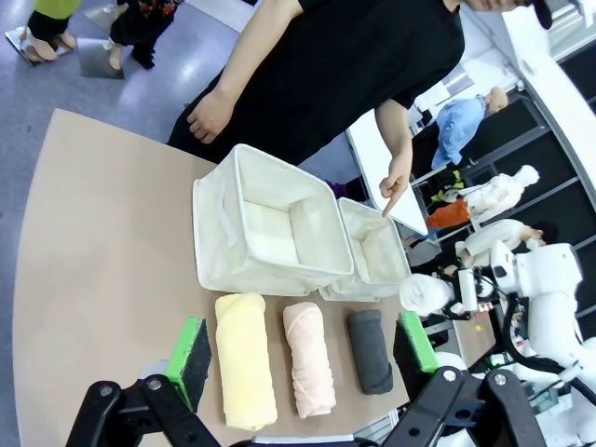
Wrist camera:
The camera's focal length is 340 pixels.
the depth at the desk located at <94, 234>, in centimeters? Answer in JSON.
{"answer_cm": 43.3}
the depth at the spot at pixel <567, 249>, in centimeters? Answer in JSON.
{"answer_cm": 49.3}
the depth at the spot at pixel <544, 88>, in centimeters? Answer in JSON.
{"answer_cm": 356.3}
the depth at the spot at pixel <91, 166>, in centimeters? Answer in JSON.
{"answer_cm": 46.7}
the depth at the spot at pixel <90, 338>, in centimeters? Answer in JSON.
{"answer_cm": 36.8}
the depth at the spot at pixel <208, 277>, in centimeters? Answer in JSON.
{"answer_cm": 54.3}
